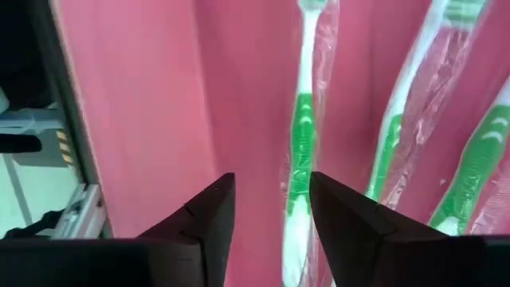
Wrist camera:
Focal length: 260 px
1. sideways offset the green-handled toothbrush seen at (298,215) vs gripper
right by 14mm
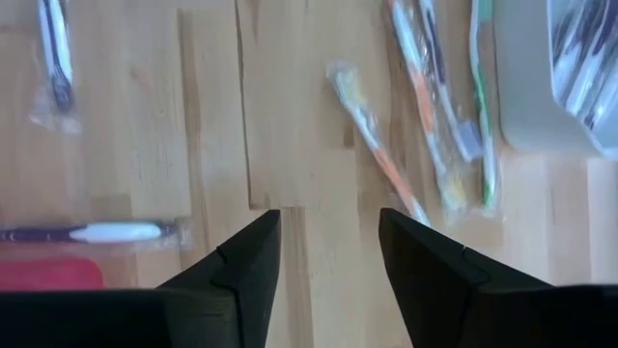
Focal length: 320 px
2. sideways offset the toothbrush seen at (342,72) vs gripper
right by 17mm
